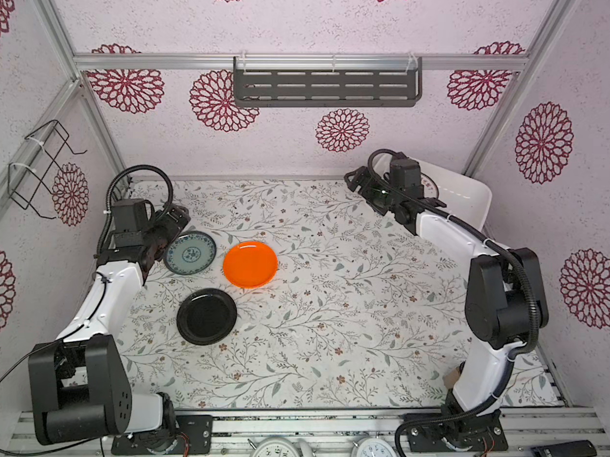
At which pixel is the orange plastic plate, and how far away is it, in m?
(248, 264), 1.029 m
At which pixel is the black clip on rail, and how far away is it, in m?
(572, 450), 0.705 m
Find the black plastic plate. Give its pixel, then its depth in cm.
(206, 316), 90.6 cm
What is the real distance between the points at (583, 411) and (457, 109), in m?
0.819
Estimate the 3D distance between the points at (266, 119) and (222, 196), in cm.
28.8
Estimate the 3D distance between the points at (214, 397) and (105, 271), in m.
0.414
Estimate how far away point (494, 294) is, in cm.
51.5
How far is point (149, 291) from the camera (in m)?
0.973
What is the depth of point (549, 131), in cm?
92.2
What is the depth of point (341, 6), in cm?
86.7
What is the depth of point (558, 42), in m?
0.895
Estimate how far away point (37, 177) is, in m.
0.779
